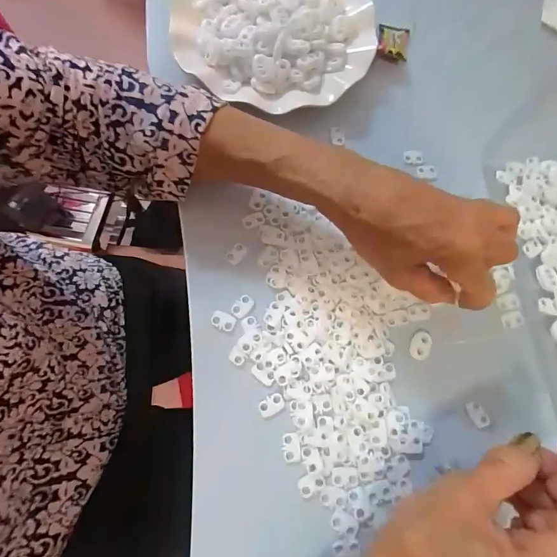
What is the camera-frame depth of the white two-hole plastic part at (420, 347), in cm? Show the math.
Edge pixels: (420, 330), (420, 361)
True span across the view ~ 2.4 cm
Apparent span = 361 - 330 = 31 px
Focal length ~ 360 px
Distance = focal length * true span / apparent span = 360 * 2.4 / 31 = 27.9 cm
